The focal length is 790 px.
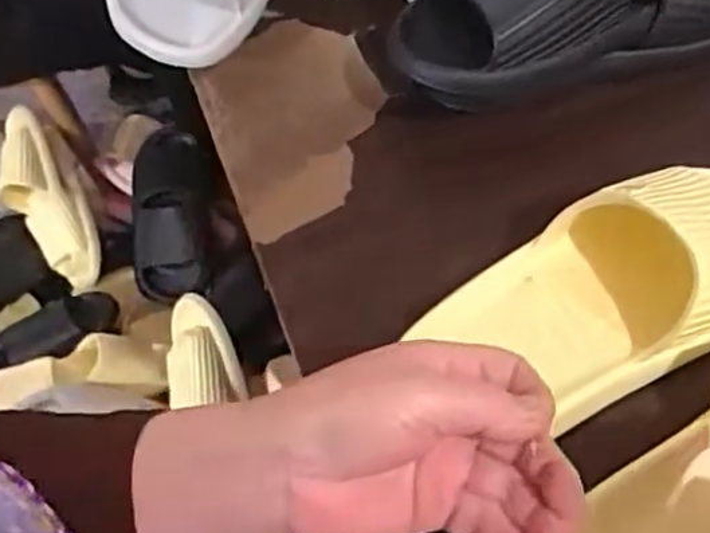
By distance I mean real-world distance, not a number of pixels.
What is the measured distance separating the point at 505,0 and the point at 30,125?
3.210 ft

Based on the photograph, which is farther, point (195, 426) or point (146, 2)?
point (146, 2)

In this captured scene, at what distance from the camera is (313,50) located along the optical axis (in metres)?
0.571

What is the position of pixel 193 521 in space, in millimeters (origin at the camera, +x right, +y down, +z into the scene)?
(-58, 93, 327)

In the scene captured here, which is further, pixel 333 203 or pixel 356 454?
pixel 333 203

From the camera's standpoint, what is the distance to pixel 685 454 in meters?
0.355

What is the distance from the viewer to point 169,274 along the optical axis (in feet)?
3.998

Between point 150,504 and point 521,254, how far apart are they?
0.693 ft

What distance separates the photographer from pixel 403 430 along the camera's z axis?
0.308 meters

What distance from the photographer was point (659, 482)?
0.355 m

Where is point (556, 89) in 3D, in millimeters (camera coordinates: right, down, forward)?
(135, -119, 504)

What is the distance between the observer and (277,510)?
31.7 centimetres

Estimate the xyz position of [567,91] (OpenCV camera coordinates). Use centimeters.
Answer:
(14.2, -11.7, 50.4)

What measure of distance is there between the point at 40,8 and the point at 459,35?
31.18 inches

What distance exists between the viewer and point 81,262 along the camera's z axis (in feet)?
4.090

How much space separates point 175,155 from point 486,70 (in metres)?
0.876

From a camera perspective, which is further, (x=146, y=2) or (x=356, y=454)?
(x=146, y=2)

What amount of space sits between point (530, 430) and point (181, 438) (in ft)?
0.448

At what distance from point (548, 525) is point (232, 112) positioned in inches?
13.16

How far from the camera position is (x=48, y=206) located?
1264mm

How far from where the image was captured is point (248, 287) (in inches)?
43.42
